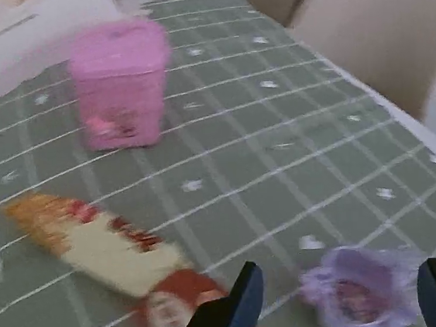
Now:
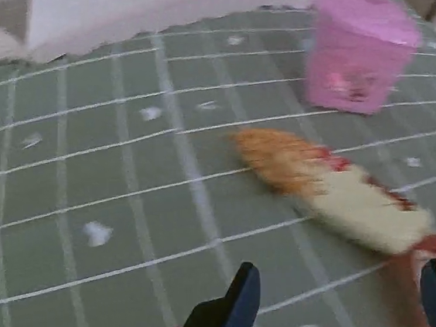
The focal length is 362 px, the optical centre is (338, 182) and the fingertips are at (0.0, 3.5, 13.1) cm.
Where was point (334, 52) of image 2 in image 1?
[83, 100]
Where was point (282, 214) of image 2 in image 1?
[55, 271]
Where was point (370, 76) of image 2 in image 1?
[126, 112]
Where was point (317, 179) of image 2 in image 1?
[64, 236]
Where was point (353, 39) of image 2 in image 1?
[89, 84]
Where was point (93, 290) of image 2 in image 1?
out of view
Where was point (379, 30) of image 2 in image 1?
[110, 65]
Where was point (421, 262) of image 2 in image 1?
[156, 306]
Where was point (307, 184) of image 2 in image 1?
[58, 242]
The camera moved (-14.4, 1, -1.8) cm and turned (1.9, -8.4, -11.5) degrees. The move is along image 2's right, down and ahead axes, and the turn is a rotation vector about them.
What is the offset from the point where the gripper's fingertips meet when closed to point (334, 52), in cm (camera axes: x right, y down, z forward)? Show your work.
Match in image 1: (83, 100)
Lens distortion: too large to triangulate
Estimated depth: about 26.5 cm
Right of the camera: about -0.3 cm
Down from the camera: about -10.0 cm
Offset = (right, down, depth) - fingertips = (-0.3, -10.0, 26.5) - (0.0, 3.5, 13.1) = (-0.3, -13.5, 13.4) cm
If I closed now, would that point be between the fingertips? no
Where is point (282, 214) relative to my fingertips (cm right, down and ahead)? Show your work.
Match in image 1: (55, 271)
Lens distortion: too large to triangulate
Estimated depth: about 23.9 cm
Right of the camera = (x - centre x) * depth / focal length = (282 - 338) * 23.9 / 362 = -3.7 cm
Down from the camera = (y - centre y) * depth / focal length = (214 - 182) * 23.9 / 362 = 2.1 cm
Offset = (right, down, depth) - fingertips = (-3.7, 2.1, 23.9) - (0.0, 3.5, 13.1) = (-3.7, -1.4, 10.8) cm
If I closed now, would that point be between the fingertips? no
